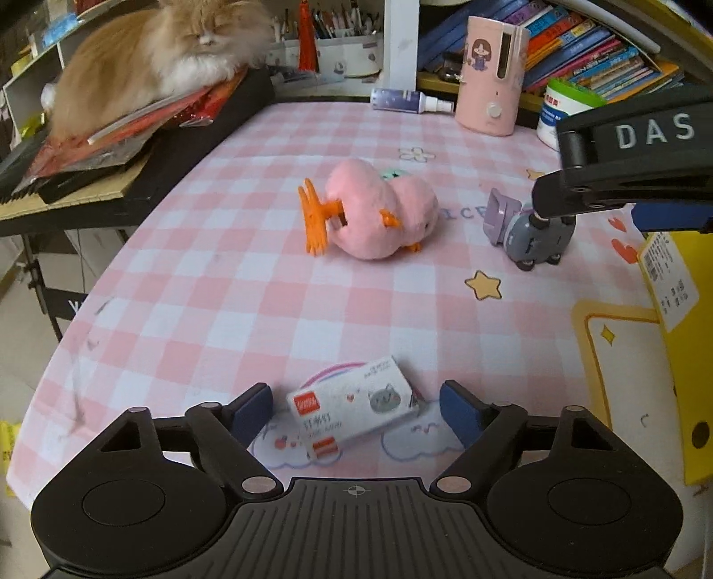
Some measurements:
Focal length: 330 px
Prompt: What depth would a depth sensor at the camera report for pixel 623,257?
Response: 230 mm

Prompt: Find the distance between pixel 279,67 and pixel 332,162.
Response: 396 mm

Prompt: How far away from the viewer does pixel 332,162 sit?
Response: 307 mm

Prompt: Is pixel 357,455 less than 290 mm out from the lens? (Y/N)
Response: Y

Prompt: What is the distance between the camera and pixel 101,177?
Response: 301 mm

